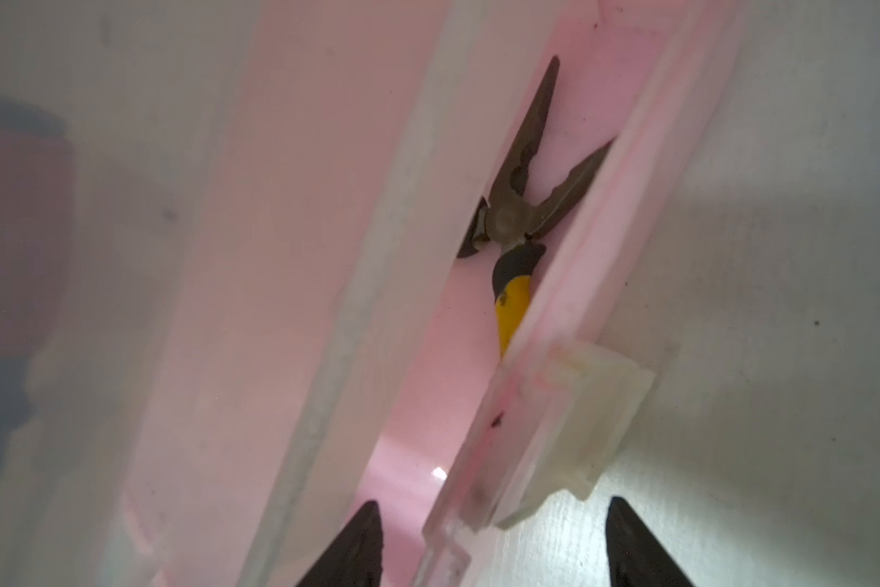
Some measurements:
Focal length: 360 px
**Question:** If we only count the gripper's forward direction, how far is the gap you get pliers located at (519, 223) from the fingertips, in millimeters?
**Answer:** 78 mm

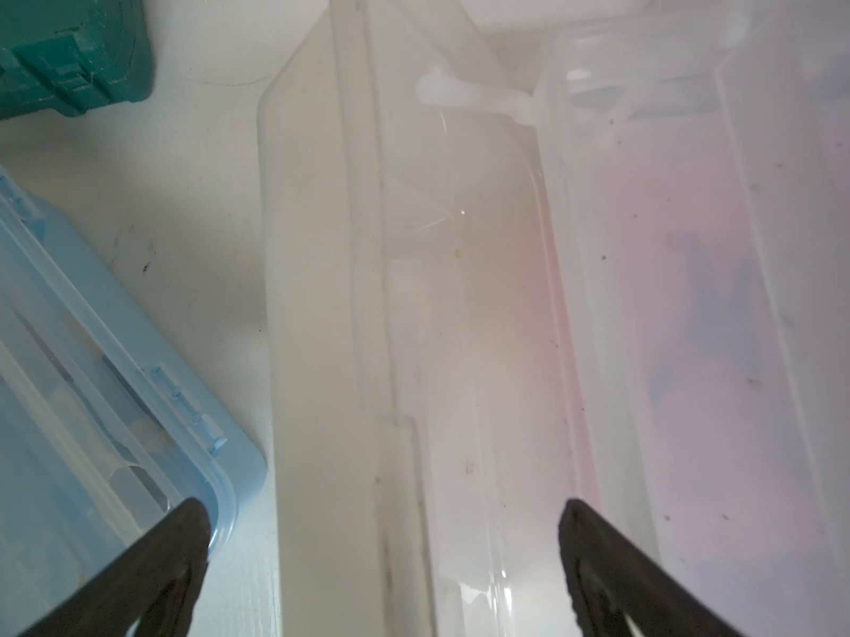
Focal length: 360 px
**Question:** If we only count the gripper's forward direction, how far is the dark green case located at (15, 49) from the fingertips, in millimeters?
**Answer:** 194 mm

